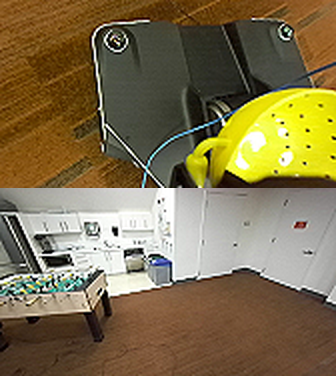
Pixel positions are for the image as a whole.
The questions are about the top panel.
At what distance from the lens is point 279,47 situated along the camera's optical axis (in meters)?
0.588

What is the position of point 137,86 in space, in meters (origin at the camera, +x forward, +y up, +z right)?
(0.426, 0.017, -0.073)

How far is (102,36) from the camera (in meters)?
0.424

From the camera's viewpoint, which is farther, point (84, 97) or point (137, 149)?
point (84, 97)

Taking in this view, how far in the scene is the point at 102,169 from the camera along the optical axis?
2.198ft

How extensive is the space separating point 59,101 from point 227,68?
0.593 m

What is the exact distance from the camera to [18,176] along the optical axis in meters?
0.609

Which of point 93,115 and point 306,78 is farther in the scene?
point 93,115

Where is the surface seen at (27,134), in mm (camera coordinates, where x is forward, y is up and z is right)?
(627, -142, -487)

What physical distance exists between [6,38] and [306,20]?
146.1 centimetres

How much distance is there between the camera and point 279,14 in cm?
100.0

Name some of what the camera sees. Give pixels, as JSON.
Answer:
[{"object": "thin blue cable", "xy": [204, 125]}, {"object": "yellow perforated bowl", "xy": [282, 137]}]

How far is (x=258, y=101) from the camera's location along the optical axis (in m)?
0.126

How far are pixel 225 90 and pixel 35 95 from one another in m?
0.647

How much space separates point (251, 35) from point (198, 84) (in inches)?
9.99

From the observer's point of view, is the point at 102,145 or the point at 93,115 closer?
the point at 102,145

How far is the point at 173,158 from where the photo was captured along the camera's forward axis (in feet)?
1.314

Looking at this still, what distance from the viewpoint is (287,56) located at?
0.588m
